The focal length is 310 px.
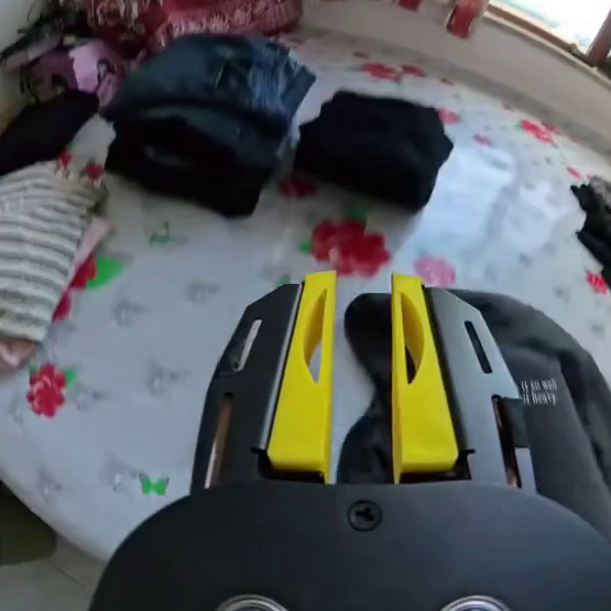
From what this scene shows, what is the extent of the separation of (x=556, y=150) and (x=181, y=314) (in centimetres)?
149.1

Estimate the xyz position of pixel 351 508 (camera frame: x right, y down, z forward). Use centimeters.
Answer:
(0.7, 3.8, 5.2)

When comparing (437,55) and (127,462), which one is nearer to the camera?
(127,462)

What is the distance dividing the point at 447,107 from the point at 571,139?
2.747ft

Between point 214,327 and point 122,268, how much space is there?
0.21m

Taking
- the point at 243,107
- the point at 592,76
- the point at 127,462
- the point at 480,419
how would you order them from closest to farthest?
the point at 480,419, the point at 127,462, the point at 243,107, the point at 592,76

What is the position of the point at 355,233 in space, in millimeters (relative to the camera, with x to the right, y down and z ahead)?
(90, -133, 557)

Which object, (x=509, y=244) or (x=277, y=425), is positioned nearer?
(x=277, y=425)

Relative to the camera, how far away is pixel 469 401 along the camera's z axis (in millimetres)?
69

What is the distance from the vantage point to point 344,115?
516 mm

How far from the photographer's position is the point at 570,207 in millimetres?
691

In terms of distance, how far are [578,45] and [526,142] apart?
1.09 m

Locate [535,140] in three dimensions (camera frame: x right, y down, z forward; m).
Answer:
(0.943, -0.692, 0.930)

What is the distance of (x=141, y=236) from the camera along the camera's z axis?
20.58 inches

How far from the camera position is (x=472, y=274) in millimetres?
525

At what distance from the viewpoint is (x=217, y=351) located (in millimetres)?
426

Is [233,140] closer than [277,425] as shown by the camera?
No

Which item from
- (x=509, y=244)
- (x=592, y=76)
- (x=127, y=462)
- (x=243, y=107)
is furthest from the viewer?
(x=592, y=76)

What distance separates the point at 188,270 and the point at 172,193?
8.00 inches

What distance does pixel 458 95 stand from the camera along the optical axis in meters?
1.06

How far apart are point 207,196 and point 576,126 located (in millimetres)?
1927

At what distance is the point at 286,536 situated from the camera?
1.90 inches

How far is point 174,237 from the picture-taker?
0.53 metres
